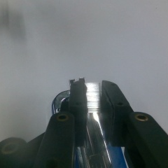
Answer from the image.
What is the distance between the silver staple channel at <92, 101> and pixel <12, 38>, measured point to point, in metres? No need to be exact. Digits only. 0.20
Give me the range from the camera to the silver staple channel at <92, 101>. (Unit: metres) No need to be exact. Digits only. 0.09
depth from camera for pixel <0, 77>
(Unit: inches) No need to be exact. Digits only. 7
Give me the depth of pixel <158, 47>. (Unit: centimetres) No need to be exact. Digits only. 22
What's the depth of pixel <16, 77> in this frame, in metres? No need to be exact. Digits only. 0.19
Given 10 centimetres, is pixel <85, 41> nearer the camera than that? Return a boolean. False
